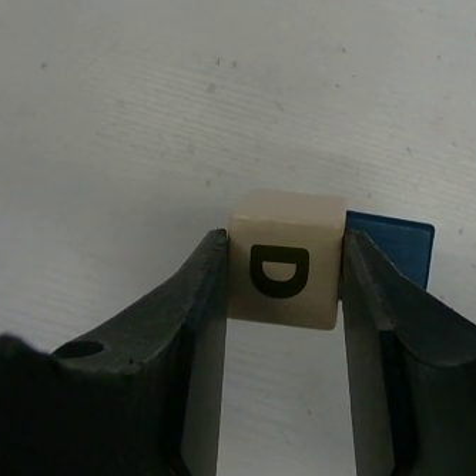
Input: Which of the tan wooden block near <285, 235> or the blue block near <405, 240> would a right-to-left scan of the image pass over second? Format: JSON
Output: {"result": "the tan wooden block"}
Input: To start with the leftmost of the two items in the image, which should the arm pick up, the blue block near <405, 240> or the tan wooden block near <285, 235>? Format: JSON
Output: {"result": "the tan wooden block"}
